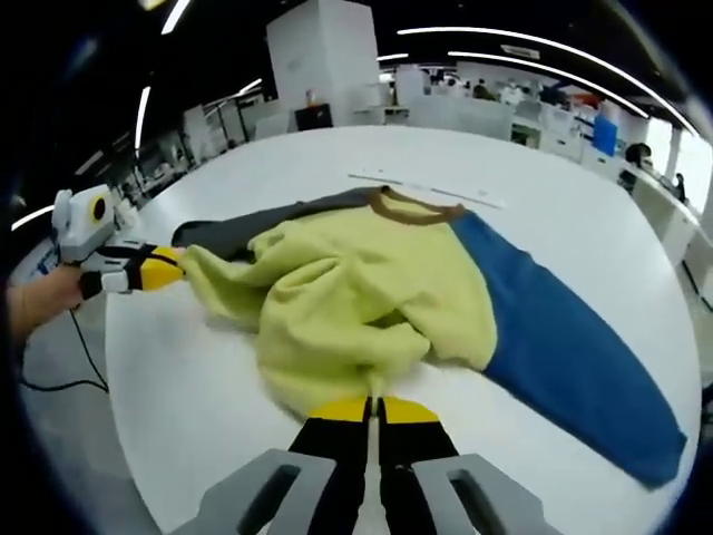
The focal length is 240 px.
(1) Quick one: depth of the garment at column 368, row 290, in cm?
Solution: 15.0 cm
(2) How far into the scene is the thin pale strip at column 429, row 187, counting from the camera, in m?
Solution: 0.357 m
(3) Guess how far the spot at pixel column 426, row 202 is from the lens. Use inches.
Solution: 12.8 in
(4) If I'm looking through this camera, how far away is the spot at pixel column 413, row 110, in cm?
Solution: 82.8 cm
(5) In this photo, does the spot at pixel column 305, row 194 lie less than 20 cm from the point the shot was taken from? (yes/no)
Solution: no
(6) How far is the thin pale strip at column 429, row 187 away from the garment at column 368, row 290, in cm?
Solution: 28.2 cm
